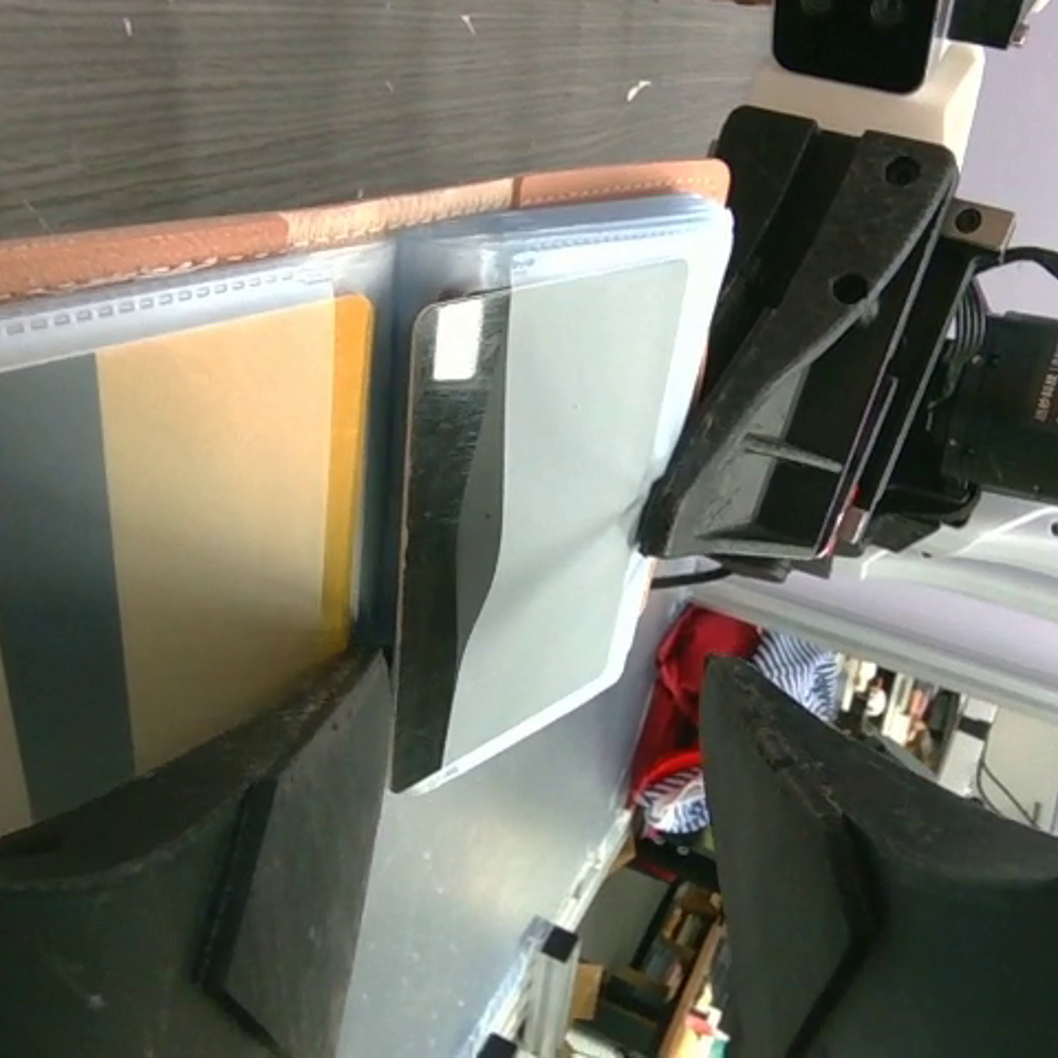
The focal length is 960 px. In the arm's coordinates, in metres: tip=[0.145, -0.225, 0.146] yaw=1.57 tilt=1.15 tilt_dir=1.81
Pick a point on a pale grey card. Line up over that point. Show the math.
Pale grey card: at (569, 488)
Where the gripper would land: (473, 627)
Error right in the picture ~ 0.021 m
Error up in the picture ~ 0.016 m
Picture right, in the arm's axes = (cos(yaw), sin(yaw)) = (cos(1.57), sin(1.57)) = (0.001, 1.000)
Picture up, in the arm's axes = (-sin(yaw), cos(yaw)) = (-1.000, 0.001)
Move = error right * picture right + error up * picture up = 0.021 * (0.001, 1.000) + 0.016 * (-1.000, 0.001) = (-0.016, 0.021) m
Goal = tip + move = (0.145, -0.225) + (-0.016, 0.021) = (0.129, -0.204) m
Length of the move = sqrt((-0.016)**2 + 0.021**2) = 0.026 m
Already lined up (within 0.02 m)? 0.026 >= 0.02, so no
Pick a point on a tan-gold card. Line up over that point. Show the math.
Tan-gold card: at (173, 574)
Where the gripper would land: (473, 627)
Error right in the picture ~ -0.039 m
Error up in the picture ~ 0.035 m
Picture right, in the arm's axes = (cos(yaw), sin(yaw)) = (cos(1.57), sin(1.57)) = (0.001, 1.000)
Picture up, in the arm's axes = (-sin(yaw), cos(yaw)) = (-1.000, 0.001)
Move = error right * picture right + error up * picture up = -0.039 * (0.001, 1.000) + 0.035 * (-1.000, 0.001) = (-0.035, -0.039) m
Goal = tip + move = (0.145, -0.225) + (-0.035, -0.039) = (0.110, -0.264) m
Length of the move = sqrt((-0.035)**2 + (-0.039)**2) = 0.052 m
Already lined up (within 0.02 m)? 0.052 >= 0.02, so no
